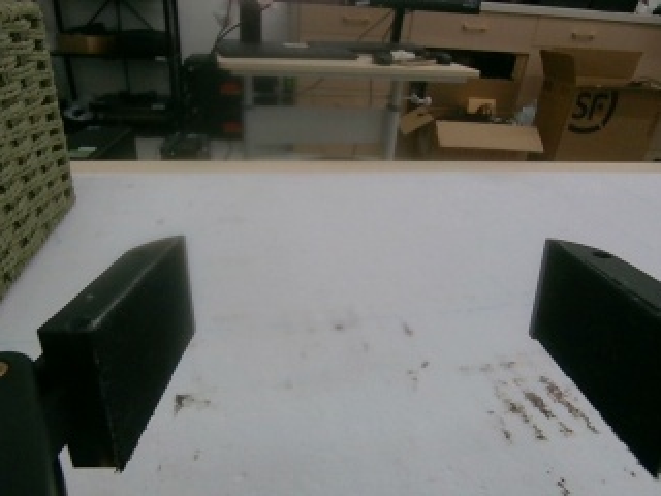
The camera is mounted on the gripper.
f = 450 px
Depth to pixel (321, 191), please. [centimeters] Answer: About 35.3 cm.
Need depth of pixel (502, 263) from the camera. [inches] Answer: Maybe 10.7 in.
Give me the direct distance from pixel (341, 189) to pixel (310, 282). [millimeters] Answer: 139 mm
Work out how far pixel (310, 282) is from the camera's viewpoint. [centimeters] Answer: Its depth is about 24.0 cm.
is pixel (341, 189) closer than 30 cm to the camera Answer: no
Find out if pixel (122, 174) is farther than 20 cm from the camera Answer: yes
